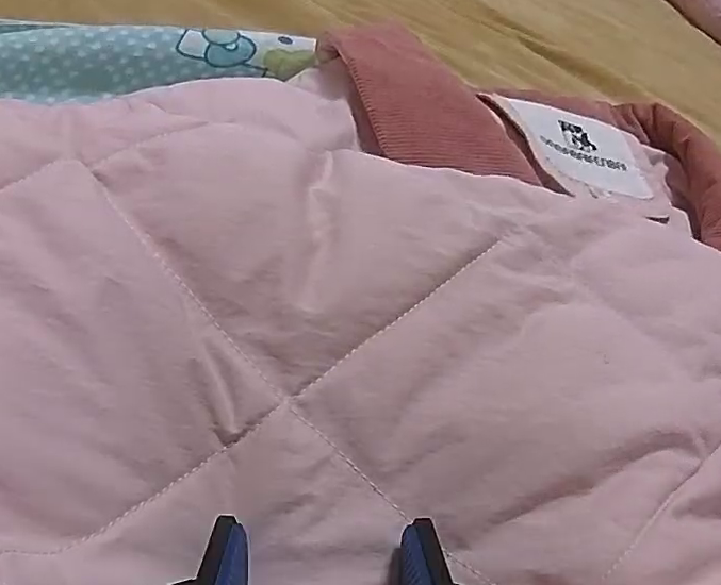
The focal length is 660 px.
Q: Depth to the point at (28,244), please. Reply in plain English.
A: It's about 126 mm away.
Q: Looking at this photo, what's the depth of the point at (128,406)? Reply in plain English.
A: Close to 115 mm.
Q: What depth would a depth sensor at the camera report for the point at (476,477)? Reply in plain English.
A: It's roughly 124 mm from the lens.
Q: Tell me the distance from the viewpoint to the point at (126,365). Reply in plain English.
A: Estimated at 119 mm.
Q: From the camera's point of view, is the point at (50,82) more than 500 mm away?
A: nope
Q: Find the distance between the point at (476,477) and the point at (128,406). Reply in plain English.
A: The distance is about 69 mm.
